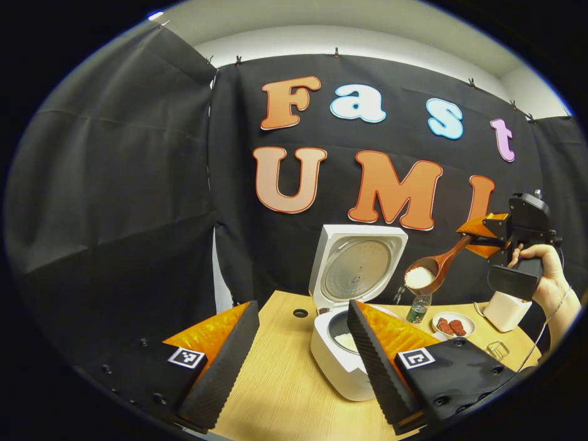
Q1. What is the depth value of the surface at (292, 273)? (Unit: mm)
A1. About 933 millimetres from the camera.

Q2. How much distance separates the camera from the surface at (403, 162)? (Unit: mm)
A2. Looks like 675 millimetres.

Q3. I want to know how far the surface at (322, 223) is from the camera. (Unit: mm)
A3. Approximately 825 millimetres.

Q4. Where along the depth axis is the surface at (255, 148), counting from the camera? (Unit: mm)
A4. 861 millimetres from the camera.

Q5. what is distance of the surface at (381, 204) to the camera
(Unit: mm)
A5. 725 millimetres, roughly.

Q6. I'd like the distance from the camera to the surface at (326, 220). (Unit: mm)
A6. 816 millimetres or so.

